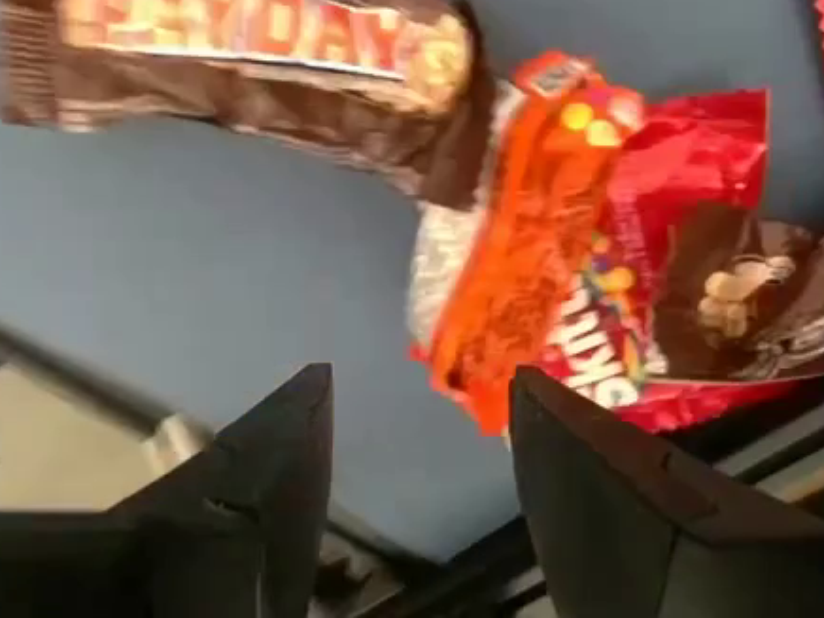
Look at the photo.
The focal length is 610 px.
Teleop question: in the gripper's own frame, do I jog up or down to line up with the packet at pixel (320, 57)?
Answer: In the gripper's frame, the vertical direction toward the packet at pixel (320, 57) is up.
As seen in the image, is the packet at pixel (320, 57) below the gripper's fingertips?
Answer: No.
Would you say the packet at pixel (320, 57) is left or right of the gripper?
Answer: Relative to the gripper, the packet at pixel (320, 57) is on the left.
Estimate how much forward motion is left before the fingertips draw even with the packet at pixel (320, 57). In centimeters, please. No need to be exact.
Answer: Along the gripper's pointing direction, the packet at pixel (320, 57) lies ahead of the fingertips by 2 cm.
